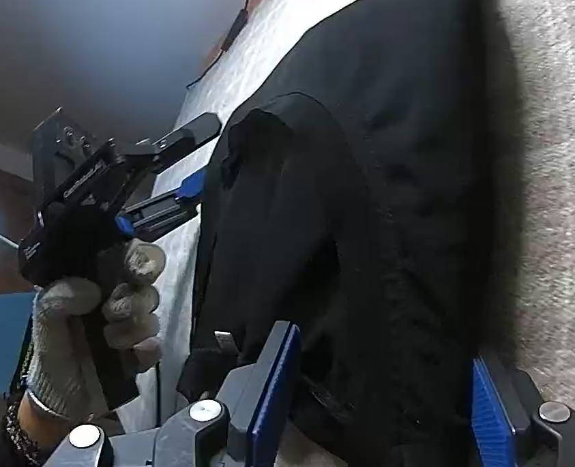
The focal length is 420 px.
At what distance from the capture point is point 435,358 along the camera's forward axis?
10.3 cm

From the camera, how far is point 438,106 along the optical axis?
4.67 inches

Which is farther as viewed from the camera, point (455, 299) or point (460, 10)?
point (460, 10)

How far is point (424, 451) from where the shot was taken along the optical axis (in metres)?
0.099

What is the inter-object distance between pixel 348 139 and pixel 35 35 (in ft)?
2.904

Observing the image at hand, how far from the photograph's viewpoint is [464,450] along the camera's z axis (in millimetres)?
97

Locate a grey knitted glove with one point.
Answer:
[59, 356]

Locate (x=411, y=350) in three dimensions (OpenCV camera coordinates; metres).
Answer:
(0.033, 0.032, 0.108)

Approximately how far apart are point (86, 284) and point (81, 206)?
4.3cm

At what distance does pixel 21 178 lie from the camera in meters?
1.473

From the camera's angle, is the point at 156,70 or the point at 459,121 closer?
the point at 459,121

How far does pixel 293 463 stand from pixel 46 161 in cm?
18.9

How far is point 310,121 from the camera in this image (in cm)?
14.6

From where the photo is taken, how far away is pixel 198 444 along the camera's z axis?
67 mm

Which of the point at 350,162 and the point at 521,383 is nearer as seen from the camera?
the point at 521,383

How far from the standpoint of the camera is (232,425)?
0.074m

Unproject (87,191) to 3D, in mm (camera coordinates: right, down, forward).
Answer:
(-99, -19, 187)

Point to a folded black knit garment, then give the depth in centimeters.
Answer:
(367, 185), 12.5 centimeters

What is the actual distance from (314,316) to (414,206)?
2.04 inches
